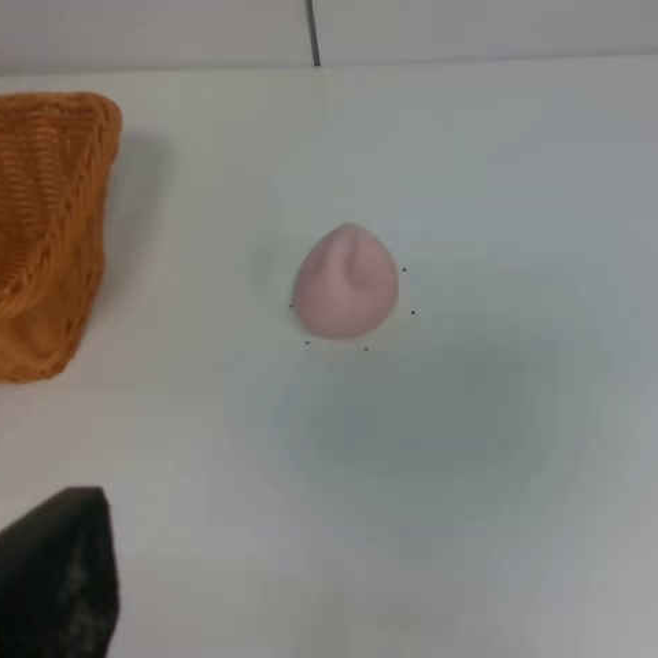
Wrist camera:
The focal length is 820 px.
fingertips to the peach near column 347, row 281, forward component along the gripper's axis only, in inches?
13.8 inches.
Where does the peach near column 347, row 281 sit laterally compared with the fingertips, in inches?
1.2 inches left.
